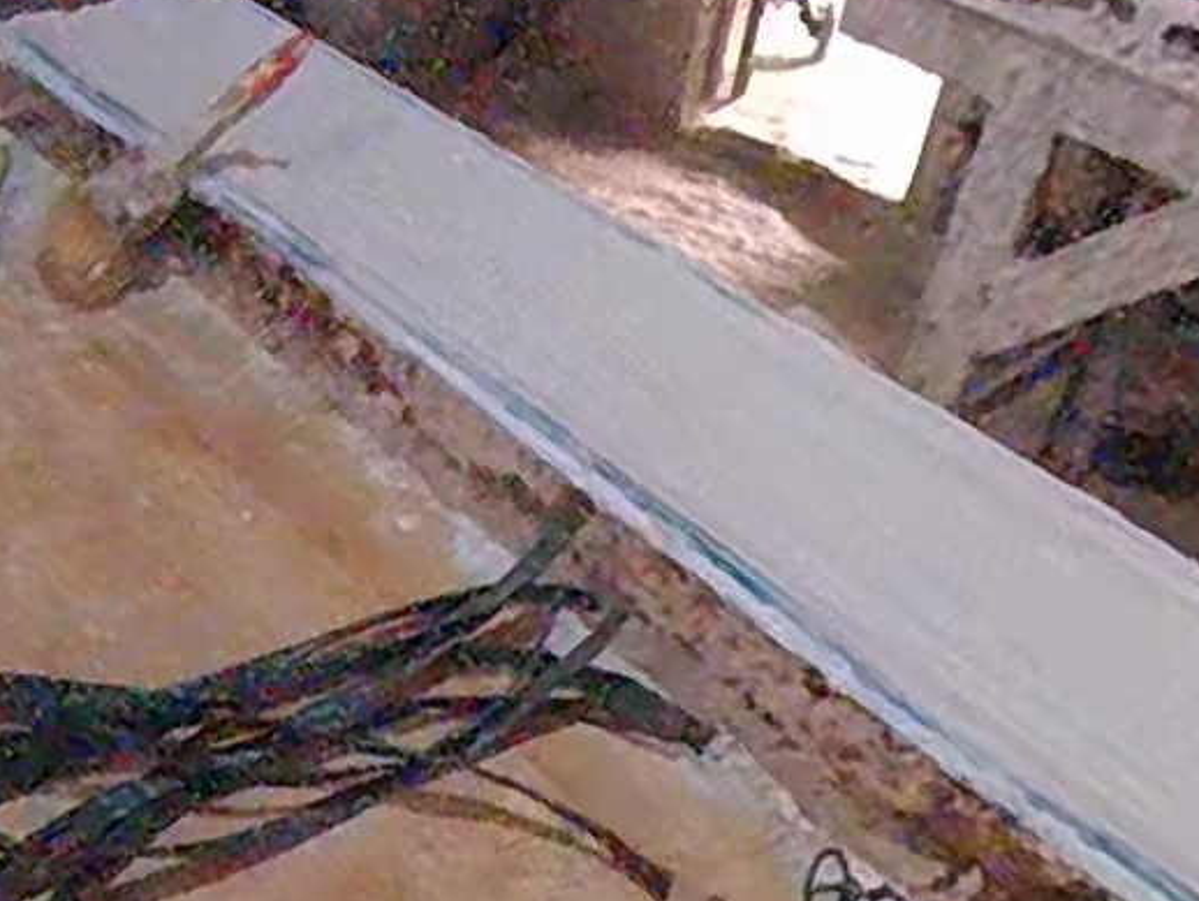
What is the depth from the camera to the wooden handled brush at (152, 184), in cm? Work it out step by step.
Edges: (41, 286), (315, 40)
Real size parallel to the image plane ~ 21.2 cm
Size in pixels = sqrt((315 - 41)**2 + (286 - 40)**2) = 368 px
Focal length ~ 1360 px
Depth = focal length * real size / size in pixels = 1360 * 21.2 / 368 = 78.3 cm
